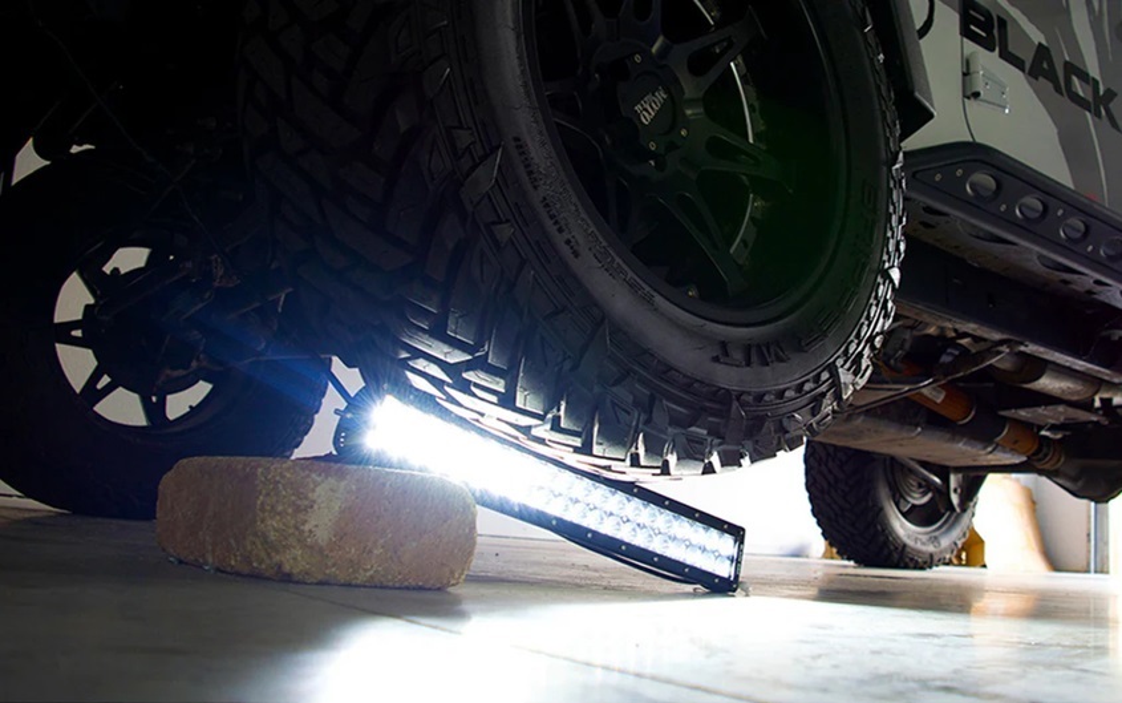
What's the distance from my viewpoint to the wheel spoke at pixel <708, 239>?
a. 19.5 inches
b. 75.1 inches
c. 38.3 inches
b
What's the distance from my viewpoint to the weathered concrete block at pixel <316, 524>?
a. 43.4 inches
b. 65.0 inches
b
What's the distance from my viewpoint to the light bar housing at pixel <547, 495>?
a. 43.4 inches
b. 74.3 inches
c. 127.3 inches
b
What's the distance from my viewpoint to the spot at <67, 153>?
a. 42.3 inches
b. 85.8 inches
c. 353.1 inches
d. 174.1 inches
b
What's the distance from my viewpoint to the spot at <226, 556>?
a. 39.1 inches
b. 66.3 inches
b
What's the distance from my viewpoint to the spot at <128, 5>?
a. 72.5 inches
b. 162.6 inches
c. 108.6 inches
a
